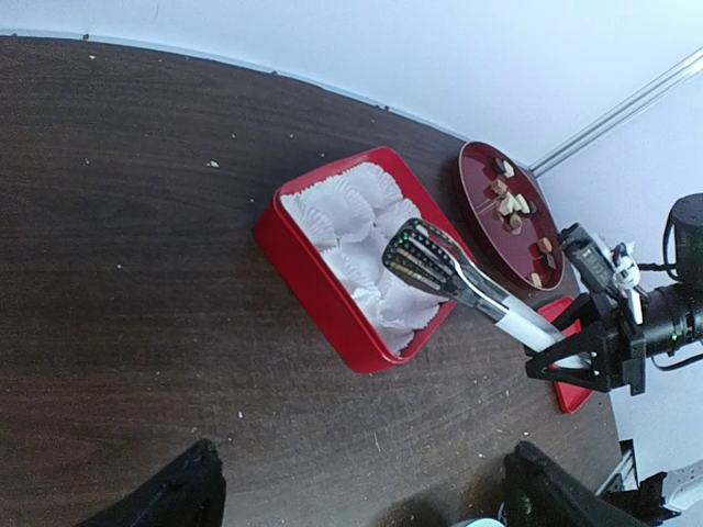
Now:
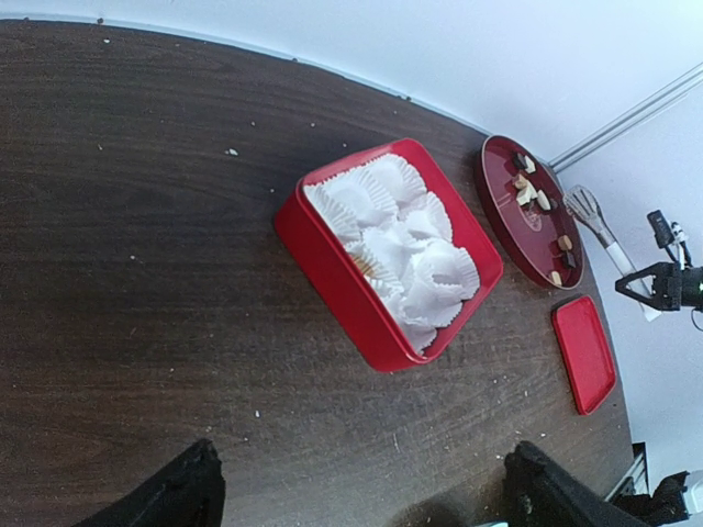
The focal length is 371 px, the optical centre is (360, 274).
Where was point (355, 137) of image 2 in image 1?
[333, 147]
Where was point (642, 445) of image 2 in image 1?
[629, 442]
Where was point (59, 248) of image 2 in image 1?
[50, 258]
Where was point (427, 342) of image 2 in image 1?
[404, 343]
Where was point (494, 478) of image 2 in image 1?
[478, 476]
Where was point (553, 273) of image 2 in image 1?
[532, 275]
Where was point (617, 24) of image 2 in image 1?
[592, 29]
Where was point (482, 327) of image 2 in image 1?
[461, 329]
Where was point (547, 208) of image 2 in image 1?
[526, 211]
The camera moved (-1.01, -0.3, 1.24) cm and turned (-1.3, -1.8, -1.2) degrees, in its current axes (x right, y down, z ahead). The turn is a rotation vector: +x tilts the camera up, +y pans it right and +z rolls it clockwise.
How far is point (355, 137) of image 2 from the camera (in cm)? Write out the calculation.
Same point in image 1: (333, 147)
Lens distortion: small
With the camera's turn undone = (333, 147) rotated by (1.3, 1.8, 1.2) degrees = (347, 137)
Disparity in x = 347 - 355 = -8 px, too small to triangulate
Depth by eye ≈ 42.9 cm
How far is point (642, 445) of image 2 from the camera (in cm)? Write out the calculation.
Same point in image 1: (629, 442)
Lens distortion: too large to triangulate
Depth by eye ≈ 61.3 cm
